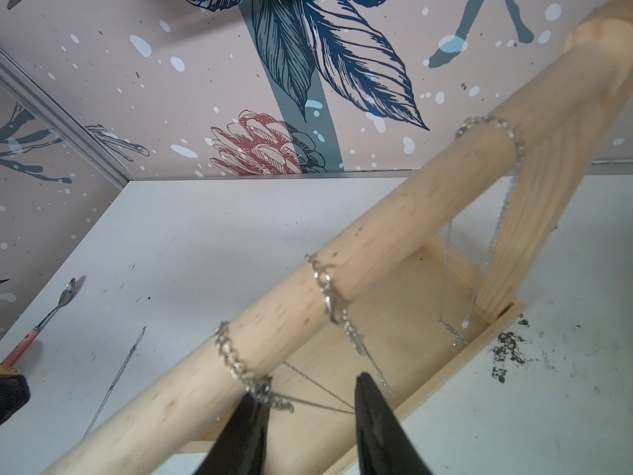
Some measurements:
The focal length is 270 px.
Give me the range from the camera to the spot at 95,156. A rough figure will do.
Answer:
67 cm
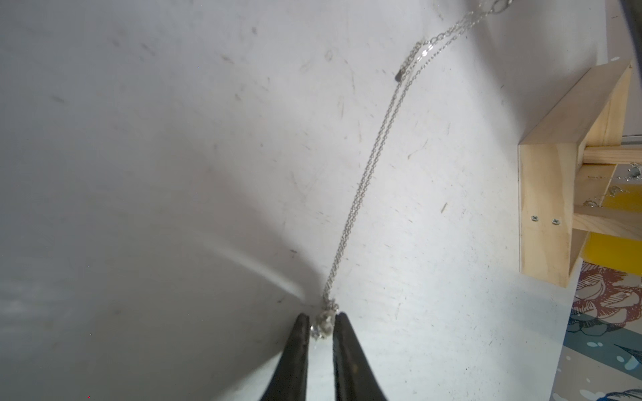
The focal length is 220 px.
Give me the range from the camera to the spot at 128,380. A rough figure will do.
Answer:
7 cm
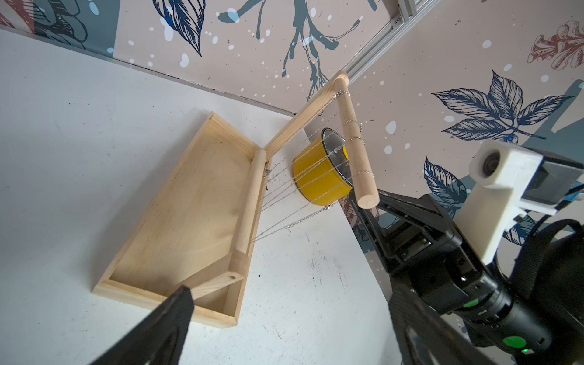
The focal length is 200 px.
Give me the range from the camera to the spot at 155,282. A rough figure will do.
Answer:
24 cm
